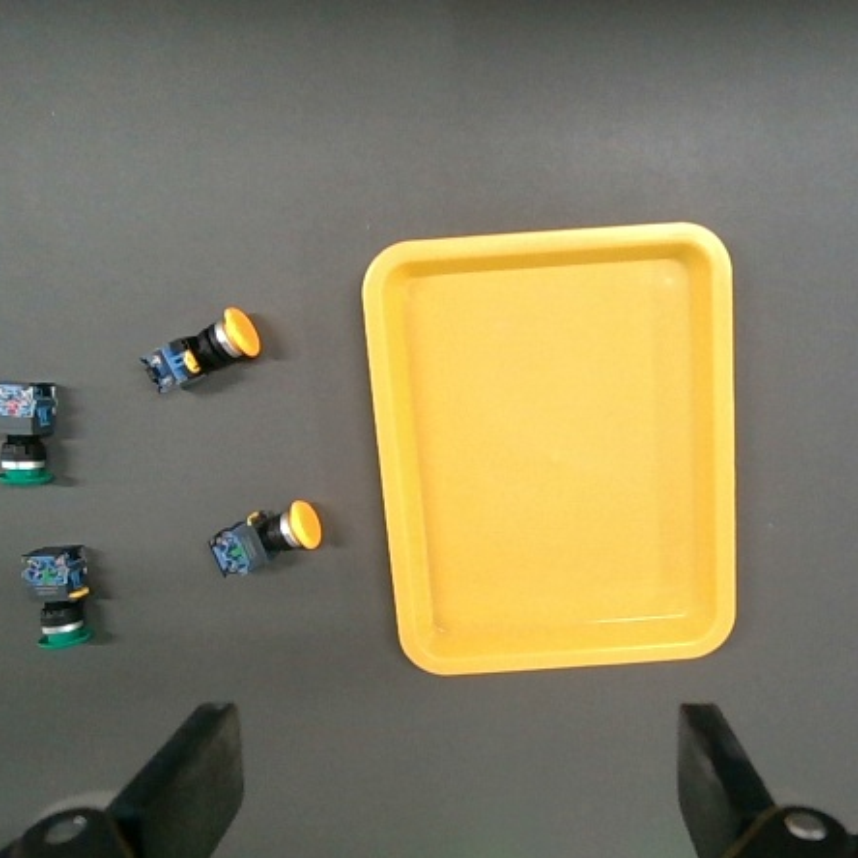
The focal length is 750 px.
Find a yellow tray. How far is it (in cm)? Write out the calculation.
Location: (551, 368)
Edges: (543, 232), (572, 666)
Size in the image = √((572 - 543)² + (666 - 232)²) = 435 px
Physical size ≈ 33.1 cm
Distance = focal length × physical size / size in the image = 750 × 33.1 / 435 = 57.1 cm
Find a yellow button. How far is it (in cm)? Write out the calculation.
Location: (238, 327)
Edges: (228, 307), (252, 355)
Size in the image = √((252 - 228)² + (355 - 307)²) = 54 px
Physical size ≈ 3.8 cm
Distance = focal length × physical size / size in the image = 750 × 3.8 / 54 = 52.8 cm
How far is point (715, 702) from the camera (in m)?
0.63
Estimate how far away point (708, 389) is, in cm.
56.3
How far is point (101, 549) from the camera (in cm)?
60.9
